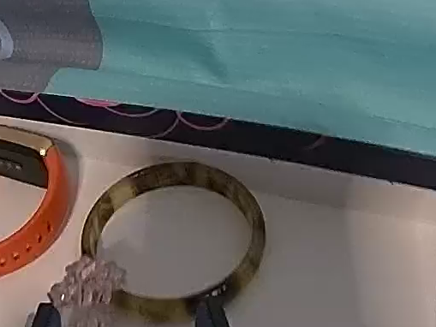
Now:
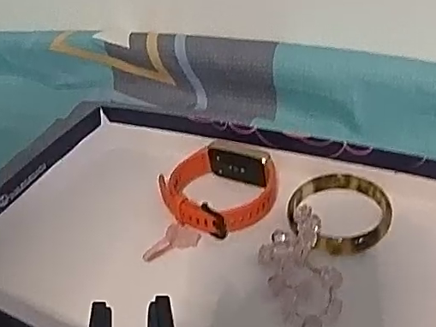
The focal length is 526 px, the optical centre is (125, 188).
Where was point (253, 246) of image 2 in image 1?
[32, 303]
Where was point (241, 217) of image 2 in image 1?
[4, 257]
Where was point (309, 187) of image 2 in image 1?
[124, 190]
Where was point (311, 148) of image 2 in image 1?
[126, 122]
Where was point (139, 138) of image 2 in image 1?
out of view
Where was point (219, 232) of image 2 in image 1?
out of view
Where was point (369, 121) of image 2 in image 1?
[238, 62]
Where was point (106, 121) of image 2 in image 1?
out of view
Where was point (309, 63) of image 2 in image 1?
out of view
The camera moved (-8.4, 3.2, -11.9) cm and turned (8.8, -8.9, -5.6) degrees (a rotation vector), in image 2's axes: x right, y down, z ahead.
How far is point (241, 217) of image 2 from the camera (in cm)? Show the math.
Same point in image 1: (4, 257)
Lens distortion: small
With the camera's turn undone = (4, 257) rotated by (-8.8, 8.9, 5.6) degrees = (75, 330)
Parallax in x = 75 - 241 = -166 px
Pixels from centre = 75 - 125 = -50 px
Depth = (focal length * move right - pixels from centre * move ahead) / parallax = (526 * (-8.4) - (-50) * (-11.9)) / (-166) = (-4418.4 - 595) / (-166) = -5013.4 / (-166) = 30.2 cm
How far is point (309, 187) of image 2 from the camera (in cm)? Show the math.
Same point in image 1: (124, 190)
Lens distortion: too large to triangulate
Depth by eye ≈ 30.7 cm
